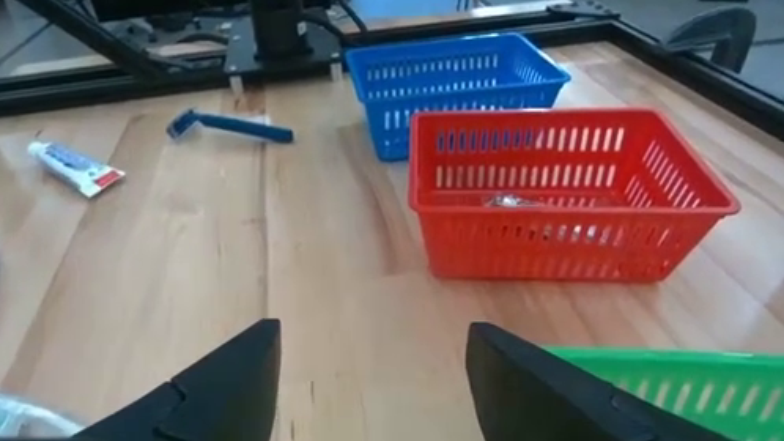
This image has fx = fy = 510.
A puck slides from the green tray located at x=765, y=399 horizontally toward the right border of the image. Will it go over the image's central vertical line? no
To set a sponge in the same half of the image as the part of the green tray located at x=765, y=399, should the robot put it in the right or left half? right
